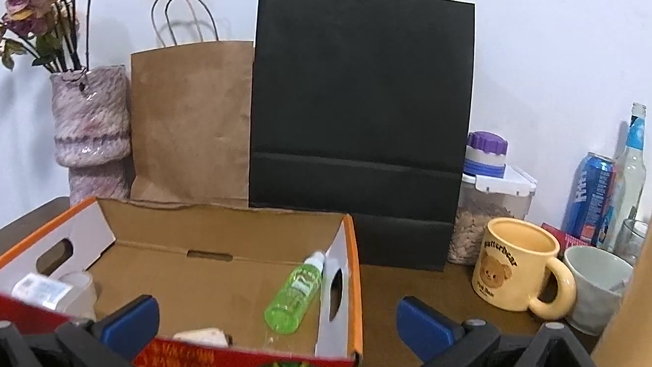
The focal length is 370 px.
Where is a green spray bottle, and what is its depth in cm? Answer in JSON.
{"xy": [296, 293], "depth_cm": 33.1}
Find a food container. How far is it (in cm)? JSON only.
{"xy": [490, 202], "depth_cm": 39.6}
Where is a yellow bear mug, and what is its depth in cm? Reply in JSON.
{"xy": [519, 271], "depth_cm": 32.3}
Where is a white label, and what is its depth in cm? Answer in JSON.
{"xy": [43, 290], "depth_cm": 24.8}
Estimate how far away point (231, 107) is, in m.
0.471
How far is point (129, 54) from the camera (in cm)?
53.6
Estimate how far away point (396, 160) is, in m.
0.399
